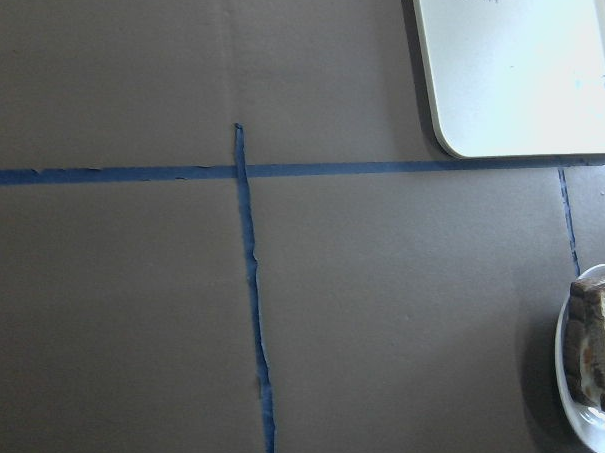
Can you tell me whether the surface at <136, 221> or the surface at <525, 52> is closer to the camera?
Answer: the surface at <136, 221>
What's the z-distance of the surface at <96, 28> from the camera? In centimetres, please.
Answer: 31.3 cm
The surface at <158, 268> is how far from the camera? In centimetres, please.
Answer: 31.2 cm
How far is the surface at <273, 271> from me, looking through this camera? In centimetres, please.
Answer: 35.2 cm
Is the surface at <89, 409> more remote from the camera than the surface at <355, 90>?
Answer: no
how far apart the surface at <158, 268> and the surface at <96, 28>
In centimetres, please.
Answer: 16.7 cm
